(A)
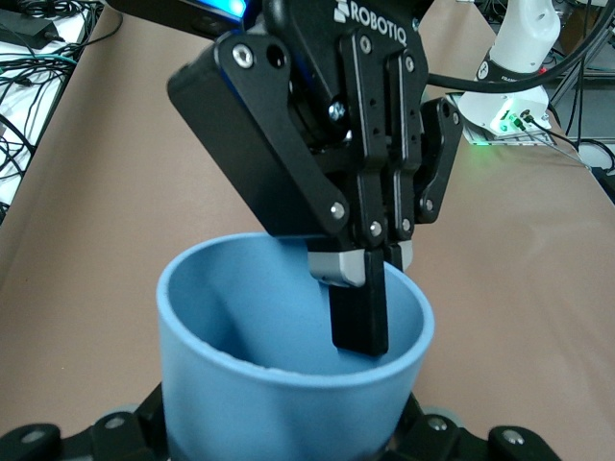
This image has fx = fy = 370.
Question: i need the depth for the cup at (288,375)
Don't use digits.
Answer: Eight centimetres

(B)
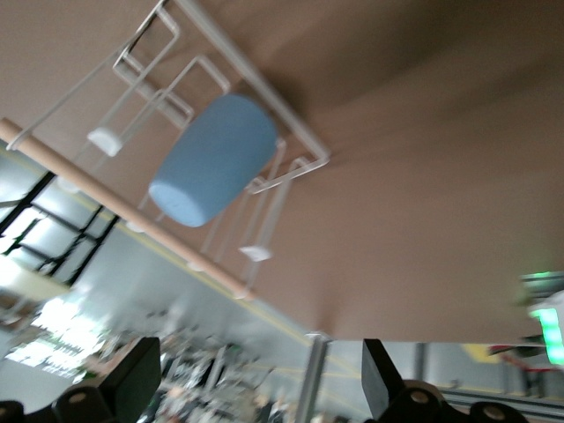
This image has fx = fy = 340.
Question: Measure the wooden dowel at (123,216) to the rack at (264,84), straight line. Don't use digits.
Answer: Eighteen centimetres

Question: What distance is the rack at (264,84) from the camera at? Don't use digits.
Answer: Thirty-four centimetres

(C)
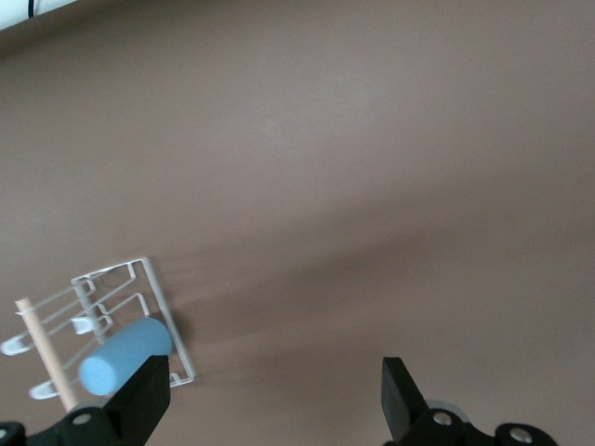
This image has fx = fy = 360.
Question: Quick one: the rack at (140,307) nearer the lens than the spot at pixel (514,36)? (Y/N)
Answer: N

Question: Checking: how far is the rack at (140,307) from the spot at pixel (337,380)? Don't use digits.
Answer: Thirty-five centimetres

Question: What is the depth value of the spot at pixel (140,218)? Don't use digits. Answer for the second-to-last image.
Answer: Twenty-nine centimetres

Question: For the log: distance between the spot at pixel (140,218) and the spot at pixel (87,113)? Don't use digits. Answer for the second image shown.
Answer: Twenty-six centimetres

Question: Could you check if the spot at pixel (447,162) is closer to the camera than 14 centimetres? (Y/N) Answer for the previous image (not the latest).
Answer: N

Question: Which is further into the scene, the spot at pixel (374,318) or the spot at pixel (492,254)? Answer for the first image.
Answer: The spot at pixel (492,254)

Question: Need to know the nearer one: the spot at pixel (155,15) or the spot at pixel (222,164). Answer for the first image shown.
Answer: The spot at pixel (222,164)

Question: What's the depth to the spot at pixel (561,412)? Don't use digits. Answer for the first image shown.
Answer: Fifty-three centimetres

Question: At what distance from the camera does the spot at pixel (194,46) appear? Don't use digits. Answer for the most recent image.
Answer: Fifty-one centimetres

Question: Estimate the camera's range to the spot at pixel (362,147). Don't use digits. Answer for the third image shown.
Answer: Fifty-two centimetres

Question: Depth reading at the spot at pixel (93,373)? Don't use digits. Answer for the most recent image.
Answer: Forty-five centimetres

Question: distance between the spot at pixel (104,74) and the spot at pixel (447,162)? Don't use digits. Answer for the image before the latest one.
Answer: Thirty-nine centimetres

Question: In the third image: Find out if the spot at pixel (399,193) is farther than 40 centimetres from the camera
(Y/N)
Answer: Y

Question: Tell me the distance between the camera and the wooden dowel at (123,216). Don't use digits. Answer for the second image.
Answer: Twenty-eight centimetres

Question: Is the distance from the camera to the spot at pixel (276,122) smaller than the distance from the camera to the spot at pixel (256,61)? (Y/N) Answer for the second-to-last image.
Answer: N

